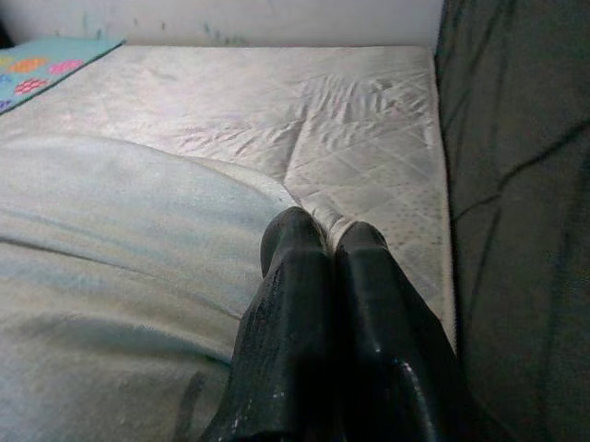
Q1. Work out how far the spot at x=322, y=98 is from the camera's viewpoint.
[a] 1.501 m
[b] 0.986 m
[c] 0.425 m
[d] 0.647 m
A1. [b]

Q2. please estimate depth for the spot at x=219, y=119
[a] 0.570 m
[b] 0.947 m
A2. [b]

Q3. How do the spot at x=194, y=104 and the spot at x=260, y=146 compare, which is closer to the camera?
[a] the spot at x=260, y=146
[b] the spot at x=194, y=104
A3. [a]

Q4. What is the distance between the camera and the spot at x=366, y=158?
[a] 0.781 m
[b] 1.354 m
A4. [a]

Q5. What's the length of the vector from the spot at x=260, y=146 to the spot at x=194, y=104?
[a] 0.204 m
[b] 0.304 m
A5. [b]

